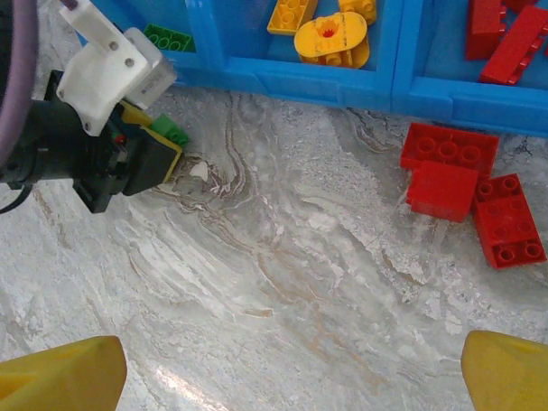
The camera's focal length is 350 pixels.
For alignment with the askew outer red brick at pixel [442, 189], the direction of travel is right.
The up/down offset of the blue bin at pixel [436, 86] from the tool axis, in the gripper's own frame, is 50 millimeters up.
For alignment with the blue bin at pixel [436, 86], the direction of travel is right.
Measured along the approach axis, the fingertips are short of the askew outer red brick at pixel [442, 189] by 163 millimeters.
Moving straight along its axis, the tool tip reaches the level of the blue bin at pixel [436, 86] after 188 millimeters.
